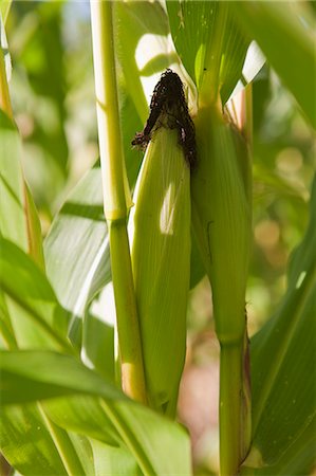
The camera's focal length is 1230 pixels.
Operator: How much distance separates the camera from the corn husk at column 161, row 264, in centimetres? Tell me briefly.
Robot: About 96.0 centimetres.
Operator: distance the corn husk at column 161, row 264 and the spot at pixel column 199, row 76
(in centimetres) Tell me briefly.
Robot: About 16.5 centimetres, straight-line.
Operator: Could you estimate how far the dark brown corn silk is from the camera, in centimetres? Tell me briefly.
Robot: Roughly 98.6 centimetres from the viewpoint.
